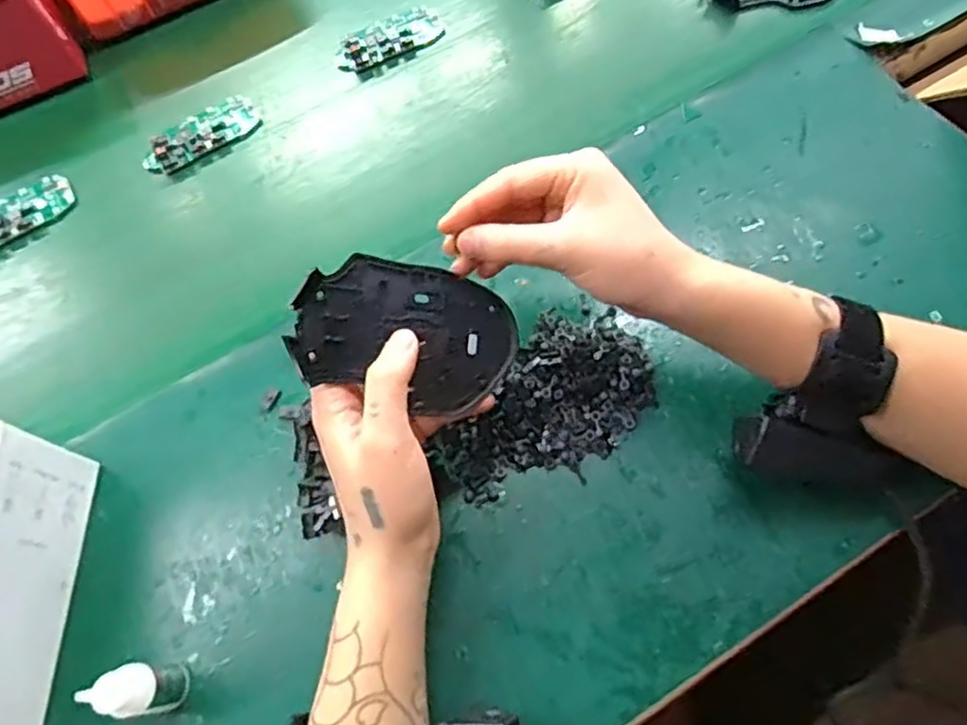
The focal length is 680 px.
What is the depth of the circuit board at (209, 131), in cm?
56.1
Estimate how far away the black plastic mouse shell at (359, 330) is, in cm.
34.8
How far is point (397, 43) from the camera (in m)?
0.592
